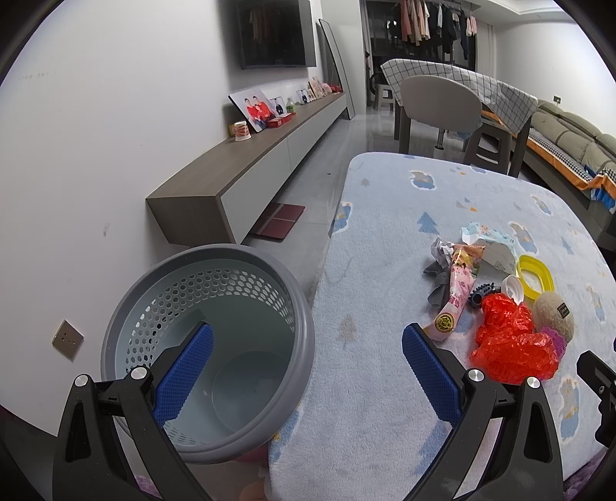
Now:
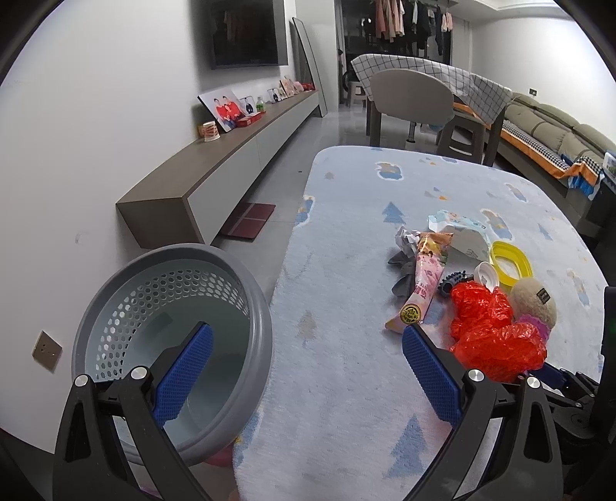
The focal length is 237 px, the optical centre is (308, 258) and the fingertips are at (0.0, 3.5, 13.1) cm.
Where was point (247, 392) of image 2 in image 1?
[290, 391]
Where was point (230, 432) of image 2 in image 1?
[268, 431]
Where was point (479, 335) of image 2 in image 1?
[500, 340]
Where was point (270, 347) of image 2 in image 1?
[313, 348]
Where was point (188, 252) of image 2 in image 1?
[227, 252]
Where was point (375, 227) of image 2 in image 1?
[410, 236]
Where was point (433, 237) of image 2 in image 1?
[466, 250]
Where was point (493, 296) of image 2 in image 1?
[517, 308]
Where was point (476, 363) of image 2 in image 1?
[493, 367]
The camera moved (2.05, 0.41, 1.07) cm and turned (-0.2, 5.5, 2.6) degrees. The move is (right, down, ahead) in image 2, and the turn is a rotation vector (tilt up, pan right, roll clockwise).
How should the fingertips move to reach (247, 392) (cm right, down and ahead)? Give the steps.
Match in image 1: (290, 391)
Lens distortion: too large to triangulate
Depth ≈ 15.3 cm
Right of the camera ≈ -4.6 cm
Down from the camera ≈ 10.1 cm
Offset = (right, down, depth) - fingertips = (-4.6, 10.1, 15.3) - (0.0, 3.5, 13.1) = (-4.6, 6.6, 2.2) cm
If I closed now, would that point be between the fingertips? no
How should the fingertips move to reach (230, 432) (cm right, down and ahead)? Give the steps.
Match in image 1: (268, 431)
Lens distortion: too large to triangulate
Depth ≈ 13.3 cm
Right of the camera ≈ -5.8 cm
Down from the camera ≈ 12.9 cm
Offset = (right, down, depth) - fingertips = (-5.8, 12.9, 13.3) - (0.0, 3.5, 13.1) = (-5.8, 9.4, 0.2) cm
If I closed now, would that point be between the fingertips? no
